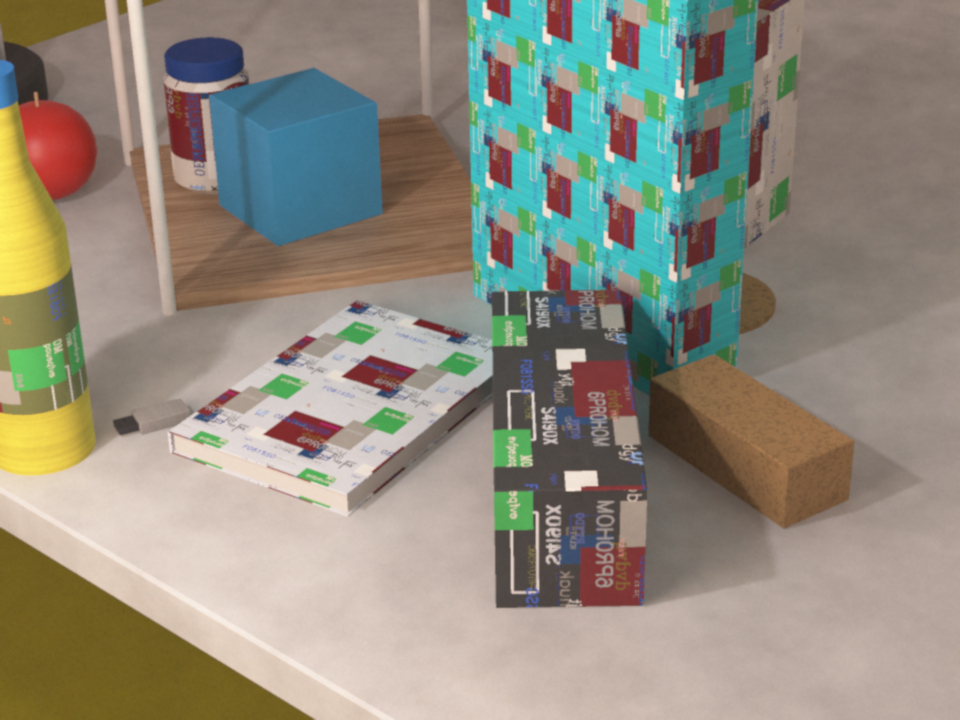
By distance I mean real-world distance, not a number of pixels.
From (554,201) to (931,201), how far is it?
1.160ft

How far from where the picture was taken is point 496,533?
93.3 centimetres

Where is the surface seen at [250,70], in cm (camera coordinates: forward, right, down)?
(160.9, -19.4, -24.5)

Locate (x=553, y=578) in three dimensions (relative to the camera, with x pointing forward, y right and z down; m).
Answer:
(0.947, 0.037, 0.109)

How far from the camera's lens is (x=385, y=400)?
110.6 centimetres

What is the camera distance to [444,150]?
142.6 cm

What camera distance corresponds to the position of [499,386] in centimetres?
100.7

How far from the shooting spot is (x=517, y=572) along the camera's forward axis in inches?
37.22

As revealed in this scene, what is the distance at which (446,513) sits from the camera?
3.382 feet

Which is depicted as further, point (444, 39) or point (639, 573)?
point (444, 39)

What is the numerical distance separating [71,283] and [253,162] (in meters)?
0.265

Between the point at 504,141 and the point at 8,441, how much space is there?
34.7 cm

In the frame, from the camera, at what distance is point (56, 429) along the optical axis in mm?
1061

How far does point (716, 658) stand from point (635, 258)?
27.3 centimetres

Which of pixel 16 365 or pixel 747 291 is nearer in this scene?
pixel 16 365

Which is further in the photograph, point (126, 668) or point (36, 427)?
point (126, 668)

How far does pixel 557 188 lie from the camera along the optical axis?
1.138 metres
